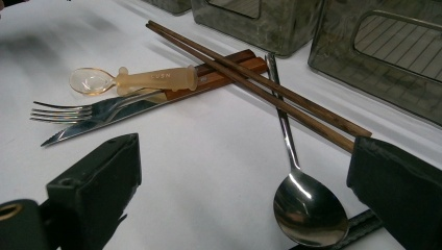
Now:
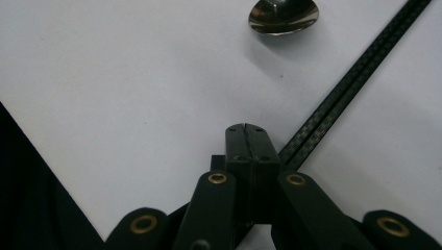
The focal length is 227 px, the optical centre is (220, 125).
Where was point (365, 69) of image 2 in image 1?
out of view
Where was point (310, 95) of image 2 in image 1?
out of view
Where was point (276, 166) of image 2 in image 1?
on the gripper
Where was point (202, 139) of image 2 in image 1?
out of view
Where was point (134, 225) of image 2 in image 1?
on the gripper
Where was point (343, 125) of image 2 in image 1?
out of view
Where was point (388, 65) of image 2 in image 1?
out of view
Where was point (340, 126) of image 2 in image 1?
out of view
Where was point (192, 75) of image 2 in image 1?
out of view
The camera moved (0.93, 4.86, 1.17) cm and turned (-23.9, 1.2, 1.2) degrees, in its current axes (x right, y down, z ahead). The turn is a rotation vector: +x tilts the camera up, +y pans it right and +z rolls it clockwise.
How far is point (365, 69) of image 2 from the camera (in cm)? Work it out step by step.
Match in image 1: out of view, so can't triangulate
Estimated depth ≈ 11.7 cm
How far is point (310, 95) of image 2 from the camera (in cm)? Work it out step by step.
Match in image 1: out of view, so can't triangulate
Estimated depth ≈ 11.6 cm
